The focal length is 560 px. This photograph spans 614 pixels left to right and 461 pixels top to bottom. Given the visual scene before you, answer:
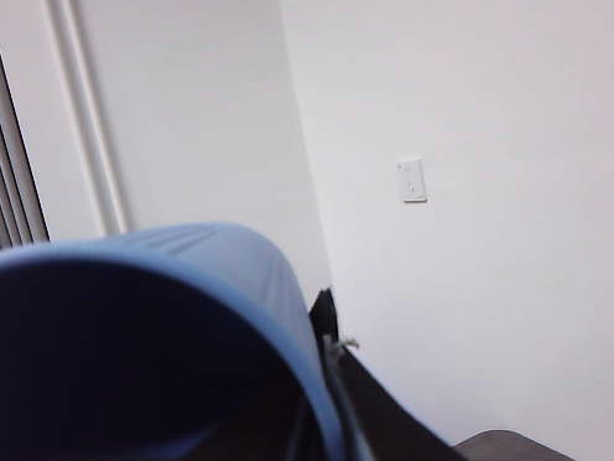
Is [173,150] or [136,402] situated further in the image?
[173,150]

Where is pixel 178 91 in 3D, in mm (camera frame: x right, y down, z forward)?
(-302, -329, 1348)

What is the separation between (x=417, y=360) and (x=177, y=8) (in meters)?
0.979

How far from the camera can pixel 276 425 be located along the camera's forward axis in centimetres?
9.0

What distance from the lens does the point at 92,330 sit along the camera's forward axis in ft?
0.547

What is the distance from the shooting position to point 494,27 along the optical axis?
0.882 m

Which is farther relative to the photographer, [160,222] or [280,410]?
[160,222]

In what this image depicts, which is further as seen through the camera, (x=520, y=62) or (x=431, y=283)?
(x=431, y=283)

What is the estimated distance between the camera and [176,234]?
0.158 m

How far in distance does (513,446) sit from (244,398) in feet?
3.254

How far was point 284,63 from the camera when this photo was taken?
1.420 metres

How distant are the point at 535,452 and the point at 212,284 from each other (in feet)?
3.534

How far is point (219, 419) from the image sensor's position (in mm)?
188

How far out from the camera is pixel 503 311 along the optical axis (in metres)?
0.980

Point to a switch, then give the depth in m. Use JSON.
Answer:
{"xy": [411, 180], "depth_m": 1.120}

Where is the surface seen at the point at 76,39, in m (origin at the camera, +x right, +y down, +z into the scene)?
(-0.507, -0.420, 1.267)

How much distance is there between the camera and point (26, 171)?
1.391 m

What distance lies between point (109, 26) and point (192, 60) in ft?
0.621
